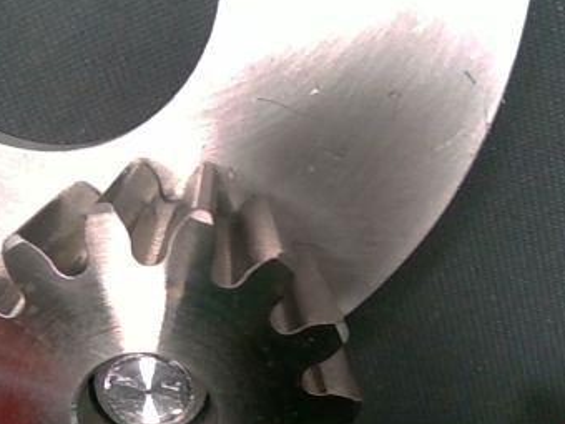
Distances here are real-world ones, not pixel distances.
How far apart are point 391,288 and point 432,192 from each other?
1.9 cm

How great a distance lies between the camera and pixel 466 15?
3.73 inches

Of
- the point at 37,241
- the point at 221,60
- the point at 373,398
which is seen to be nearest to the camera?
the point at 37,241

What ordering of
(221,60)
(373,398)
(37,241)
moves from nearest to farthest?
(37,241), (221,60), (373,398)

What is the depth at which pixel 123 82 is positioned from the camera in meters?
0.10

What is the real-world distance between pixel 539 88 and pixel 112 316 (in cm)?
7.5

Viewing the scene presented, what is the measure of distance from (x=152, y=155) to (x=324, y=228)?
0.094 feet

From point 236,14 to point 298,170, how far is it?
24mm

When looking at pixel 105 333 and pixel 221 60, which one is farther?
pixel 221 60

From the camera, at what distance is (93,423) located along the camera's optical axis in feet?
0.24

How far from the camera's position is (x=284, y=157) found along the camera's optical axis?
9.7 cm

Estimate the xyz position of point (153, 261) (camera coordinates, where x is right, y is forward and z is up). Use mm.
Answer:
(-14, 69, -5)

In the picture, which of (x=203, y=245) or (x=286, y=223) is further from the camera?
(x=286, y=223)

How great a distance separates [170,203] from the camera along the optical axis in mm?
91

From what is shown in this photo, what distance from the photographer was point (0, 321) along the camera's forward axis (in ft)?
0.22

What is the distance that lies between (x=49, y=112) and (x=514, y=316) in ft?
0.28

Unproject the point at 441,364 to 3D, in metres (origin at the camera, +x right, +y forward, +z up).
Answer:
(0.028, 0.114, -0.027)

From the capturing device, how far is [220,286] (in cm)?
6.8

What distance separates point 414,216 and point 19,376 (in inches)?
2.45

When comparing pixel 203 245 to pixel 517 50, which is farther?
pixel 517 50

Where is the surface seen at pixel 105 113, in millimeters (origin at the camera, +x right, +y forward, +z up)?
(-27, 99, 15)

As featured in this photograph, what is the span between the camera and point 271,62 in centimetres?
9.4

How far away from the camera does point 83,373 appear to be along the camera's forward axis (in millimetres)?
70
